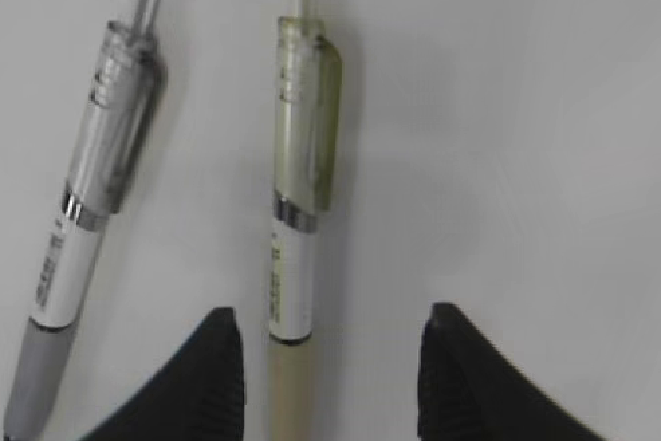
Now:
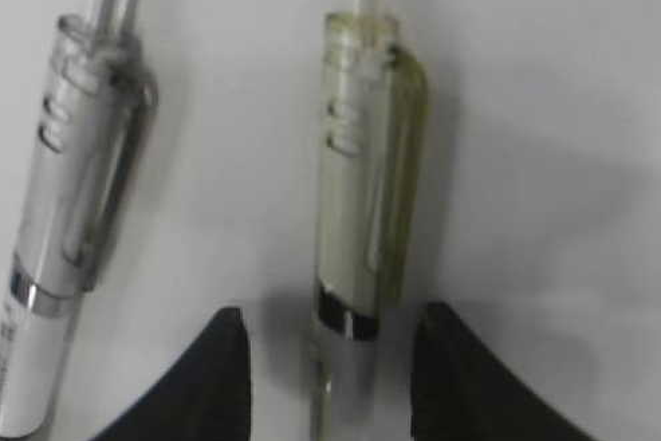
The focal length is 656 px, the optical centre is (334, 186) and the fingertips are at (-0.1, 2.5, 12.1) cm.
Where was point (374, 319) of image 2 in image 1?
[313, 217]
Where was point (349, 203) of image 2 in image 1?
[295, 134]
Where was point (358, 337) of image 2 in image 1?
[304, 230]
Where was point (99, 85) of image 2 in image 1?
[133, 63]
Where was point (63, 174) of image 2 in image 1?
[106, 125]
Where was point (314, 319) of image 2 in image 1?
[273, 218]
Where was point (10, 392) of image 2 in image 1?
[54, 290]
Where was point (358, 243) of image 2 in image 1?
[301, 163]
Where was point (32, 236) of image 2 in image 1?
[81, 168]
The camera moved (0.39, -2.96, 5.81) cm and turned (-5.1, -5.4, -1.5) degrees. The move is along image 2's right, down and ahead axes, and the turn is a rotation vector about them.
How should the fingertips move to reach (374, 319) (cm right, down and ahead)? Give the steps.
In image 1: (313, 217)
Lens distortion: small
With the camera's turn undone = (313, 217) rotated by (5.1, 5.4, 1.5) degrees = (375, 159)
Disparity in y = 159 - 319 = -160 px
Pixels from centre = 159 - 186 = -27 px
Depth = (focal length * move down - pixels from centre * move ahead) / disparity = (656 * (-2.96) - (-27) * 5.81) / (-160) = (-1941.76 - (-156.87)) / (-160) = -1784.89 / (-160) = 11.2 cm
Right of the camera = (x - centre x) * depth / focal length = (374 - 334) * 11.2 / 656 = 0.7 cm
Down from the camera = (y - centre y) * depth / focal length = (319 - 186) * 11.2 / 656 = 2.3 cm
Offset = (right, down, depth) - fingertips = (0.7, 2.3, 11.2) - (-0.1, 2.5, 12.1) = (0.8, -0.2, -0.9) cm
Between the fingers? yes
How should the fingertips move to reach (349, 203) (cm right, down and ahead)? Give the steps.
In image 1: (295, 134)
Lens distortion: small
With the camera's turn undone = (295, 134) rotated by (5.1, 5.4, 1.5) degrees = (359, 75)
Disparity in y = 75 - 203 = -128 px
Pixels from centre = 75 - 186 = -111 px
Depth = (focal length * move down - pixels from centre * move ahead) / disparity = (656 * (-2.96) - (-111) * 5.81) / (-128) = (-1941.76 - (-644.91)) / (-128) = -1296.85 / (-128) = 10.1 cm
Right of the camera = (x - centre x) * depth / focal length = (349 - 334) * 10.1 / 656 = 0.2 cm
Down from the camera = (y - centre y) * depth / focal length = (203 - 186) * 10.1 / 656 = 0.3 cm
Offset = (right, down, depth) - fingertips = (0.2, 0.3, 10.1) - (-0.1, 2.5, 12.1) = (0.3, -2.2, -2.0) cm
Between the fingers? no
